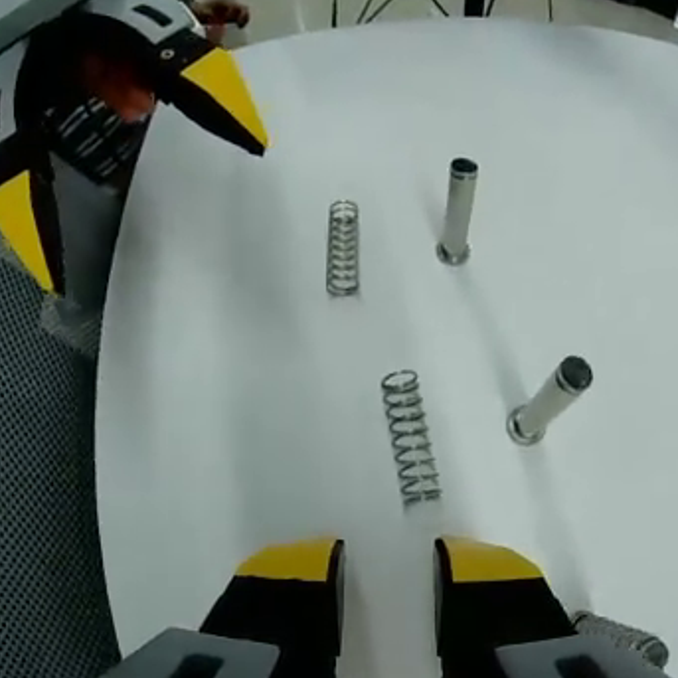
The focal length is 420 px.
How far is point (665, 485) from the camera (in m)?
0.148
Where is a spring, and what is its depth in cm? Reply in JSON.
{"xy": [400, 386], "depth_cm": 17.7}
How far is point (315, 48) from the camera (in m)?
0.331
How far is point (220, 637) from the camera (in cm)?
6.3
